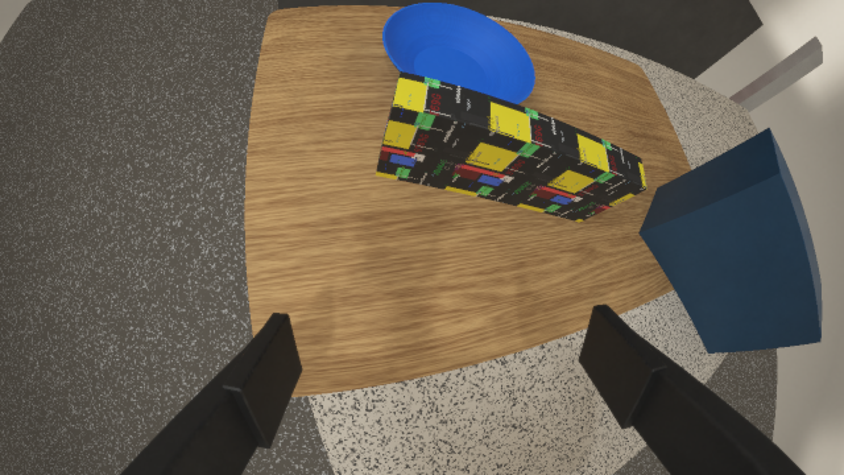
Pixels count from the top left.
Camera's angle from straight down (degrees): 21
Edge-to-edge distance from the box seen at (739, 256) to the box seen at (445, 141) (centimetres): 9.6
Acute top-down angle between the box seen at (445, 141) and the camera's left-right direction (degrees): 6
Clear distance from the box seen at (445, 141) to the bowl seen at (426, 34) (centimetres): 2.7
